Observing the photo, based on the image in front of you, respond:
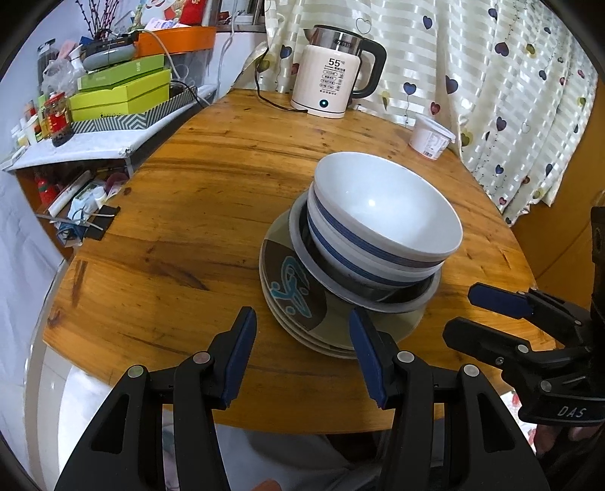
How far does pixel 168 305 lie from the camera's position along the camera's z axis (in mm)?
165

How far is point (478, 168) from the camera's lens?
758 mm

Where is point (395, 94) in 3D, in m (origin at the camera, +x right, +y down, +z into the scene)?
(0.313, -0.524, 0.586)

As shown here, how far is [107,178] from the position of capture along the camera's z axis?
517 millimetres

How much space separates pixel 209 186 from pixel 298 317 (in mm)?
199

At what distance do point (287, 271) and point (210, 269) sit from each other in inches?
2.91

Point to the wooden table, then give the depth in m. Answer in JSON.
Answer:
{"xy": [189, 212], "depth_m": 0.229}

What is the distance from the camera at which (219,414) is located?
126mm

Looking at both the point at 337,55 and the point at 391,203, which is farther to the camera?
the point at 337,55

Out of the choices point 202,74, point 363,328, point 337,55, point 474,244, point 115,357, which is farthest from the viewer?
point 202,74

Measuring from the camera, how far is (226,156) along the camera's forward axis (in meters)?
0.304

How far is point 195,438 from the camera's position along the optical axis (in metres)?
0.040

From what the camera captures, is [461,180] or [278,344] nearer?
[278,344]

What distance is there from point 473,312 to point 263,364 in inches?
9.86

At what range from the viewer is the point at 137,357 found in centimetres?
13.3

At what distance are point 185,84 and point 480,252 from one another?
2.666 ft

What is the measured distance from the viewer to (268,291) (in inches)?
6.22

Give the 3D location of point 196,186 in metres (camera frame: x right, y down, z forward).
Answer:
(-0.128, -0.082, 0.256)
